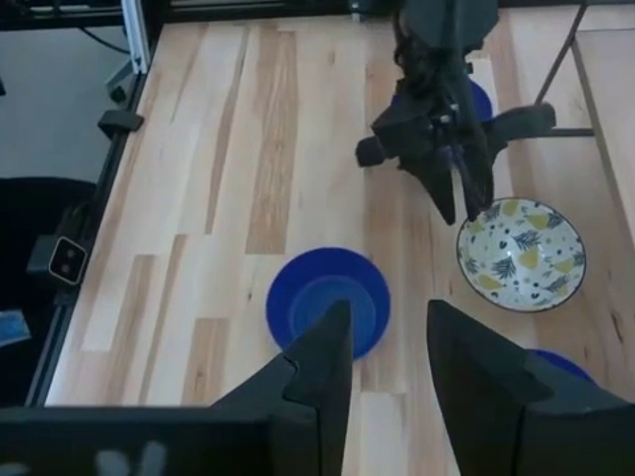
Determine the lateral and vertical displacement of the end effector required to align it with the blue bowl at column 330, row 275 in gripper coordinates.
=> It's 1.2 inches to the left and 5.5 inches down in the gripper's frame.
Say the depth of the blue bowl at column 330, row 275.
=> Maybe 17.8 inches.
